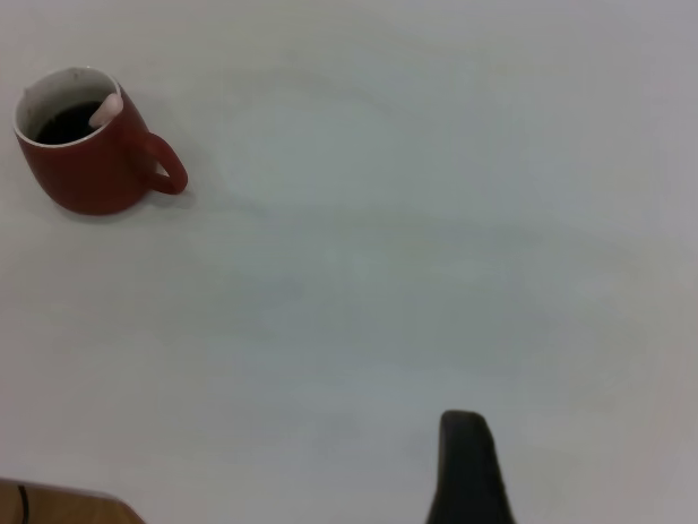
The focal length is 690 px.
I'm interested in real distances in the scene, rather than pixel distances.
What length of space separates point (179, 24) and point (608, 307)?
0.49 meters

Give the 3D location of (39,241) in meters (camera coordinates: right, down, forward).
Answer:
(-0.253, -0.017, 0.565)

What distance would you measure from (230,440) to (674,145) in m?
0.46

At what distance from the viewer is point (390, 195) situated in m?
0.59

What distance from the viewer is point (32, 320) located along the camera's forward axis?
0.53 metres

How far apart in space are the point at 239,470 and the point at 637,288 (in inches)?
13.15

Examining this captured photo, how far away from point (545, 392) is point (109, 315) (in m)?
0.33

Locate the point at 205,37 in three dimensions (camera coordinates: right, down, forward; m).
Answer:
(-0.143, -0.223, 0.690)

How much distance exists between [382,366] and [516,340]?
104mm

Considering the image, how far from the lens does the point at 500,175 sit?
23.72 inches

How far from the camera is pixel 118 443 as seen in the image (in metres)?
0.48

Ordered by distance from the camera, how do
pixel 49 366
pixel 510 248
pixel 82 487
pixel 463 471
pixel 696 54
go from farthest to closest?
pixel 696 54
pixel 510 248
pixel 49 366
pixel 82 487
pixel 463 471

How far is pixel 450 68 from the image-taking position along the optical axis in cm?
67.0

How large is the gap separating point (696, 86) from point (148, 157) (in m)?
0.51

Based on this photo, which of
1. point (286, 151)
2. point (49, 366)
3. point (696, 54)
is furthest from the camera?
point (696, 54)

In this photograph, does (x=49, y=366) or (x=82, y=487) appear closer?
(x=82, y=487)

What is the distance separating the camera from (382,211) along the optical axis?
22.97 inches

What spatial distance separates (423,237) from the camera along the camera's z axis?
0.57 meters

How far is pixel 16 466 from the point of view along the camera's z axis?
0.47 m

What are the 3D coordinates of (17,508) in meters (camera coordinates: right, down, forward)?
(-0.220, 0.164, 0.458)

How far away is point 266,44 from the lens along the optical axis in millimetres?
685

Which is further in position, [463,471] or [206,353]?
[206,353]

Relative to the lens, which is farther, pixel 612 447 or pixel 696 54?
pixel 696 54
